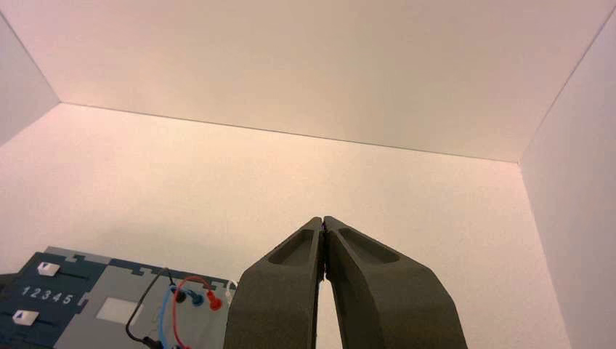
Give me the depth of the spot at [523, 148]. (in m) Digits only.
0.60

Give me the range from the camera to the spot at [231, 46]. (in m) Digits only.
0.59

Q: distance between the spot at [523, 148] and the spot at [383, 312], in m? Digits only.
0.67

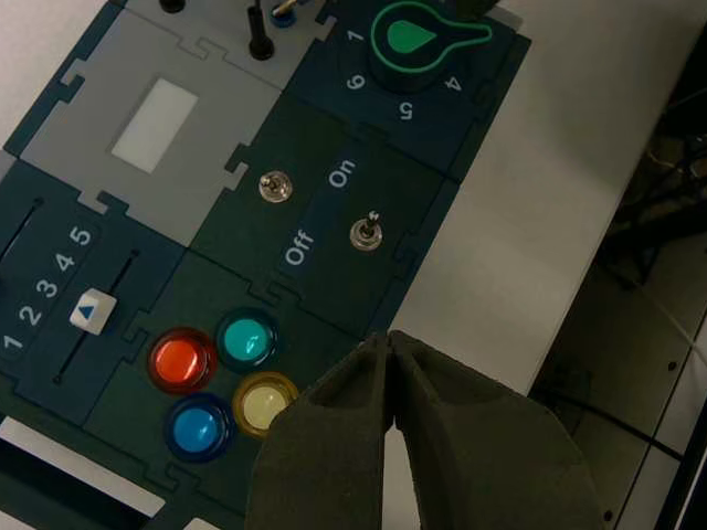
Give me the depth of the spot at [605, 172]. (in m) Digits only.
0.36

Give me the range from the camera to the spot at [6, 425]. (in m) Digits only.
0.28

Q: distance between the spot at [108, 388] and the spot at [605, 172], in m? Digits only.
0.36

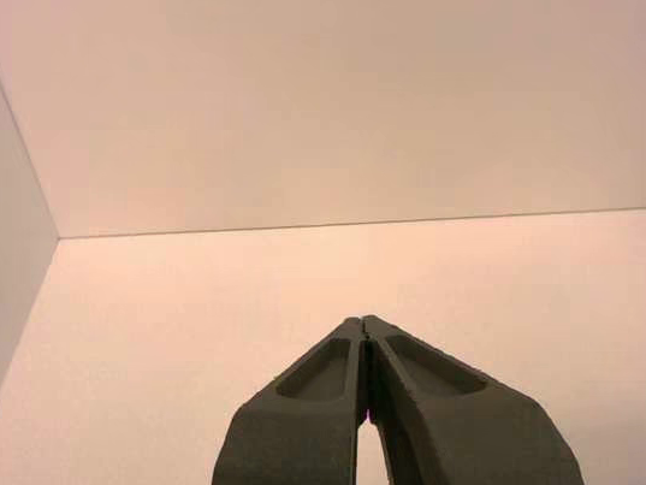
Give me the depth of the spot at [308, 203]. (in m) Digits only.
0.66

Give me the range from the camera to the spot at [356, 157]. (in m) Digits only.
0.62

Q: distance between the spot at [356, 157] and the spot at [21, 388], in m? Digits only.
0.43

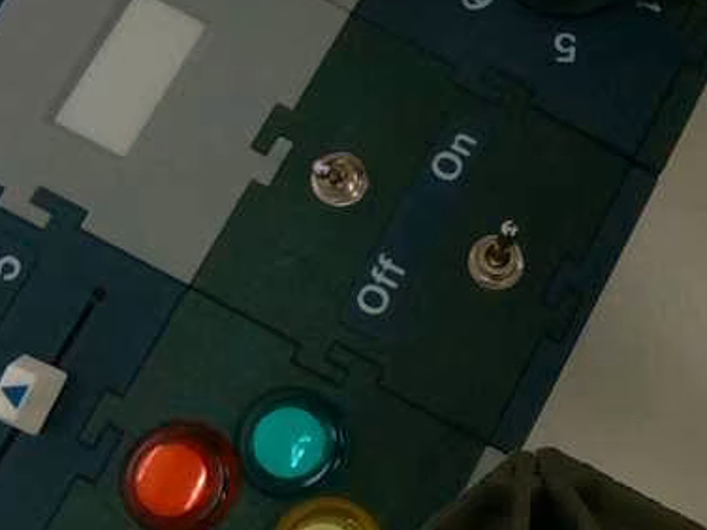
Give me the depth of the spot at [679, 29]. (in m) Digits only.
0.26

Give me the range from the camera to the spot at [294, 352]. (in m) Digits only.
0.25

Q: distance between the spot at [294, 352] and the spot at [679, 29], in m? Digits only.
0.16

